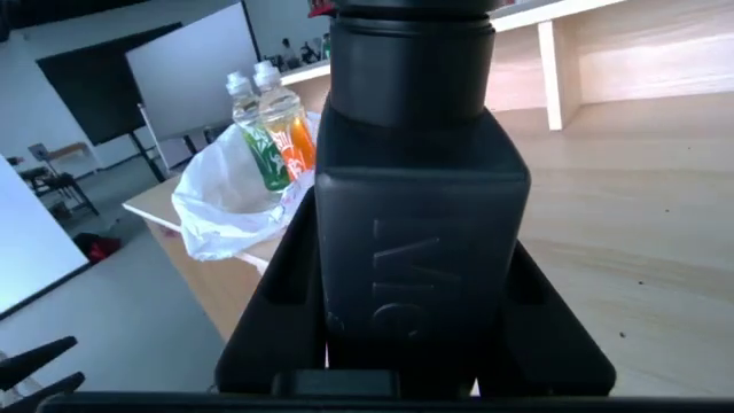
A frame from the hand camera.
[request] How far from the camera would you say the surface at [567, 235] is?
[a] 35.5 cm
[b] 20.7 cm
[c] 7.1 cm
[d] 12.1 cm
[reply] [a] 35.5 cm
[request] Which is the more faraway one, the surface at [451, 158] or the surface at [291, 110]?
[a] the surface at [451, 158]
[b] the surface at [291, 110]
[reply] [b] the surface at [291, 110]
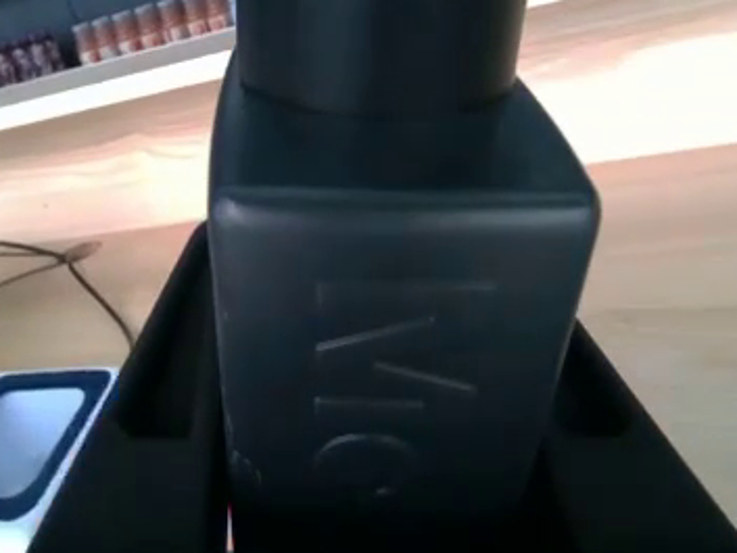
[request] How far from the camera would you say the surface at [17, 458] is?
[a] 14.3 cm
[b] 31.1 cm
[reply] [b] 31.1 cm
[request] Which is the more faraway one, the surface at [124, 322] or the surface at [343, 320]?
[a] the surface at [343, 320]
[b] the surface at [124, 322]
[reply] [b] the surface at [124, 322]
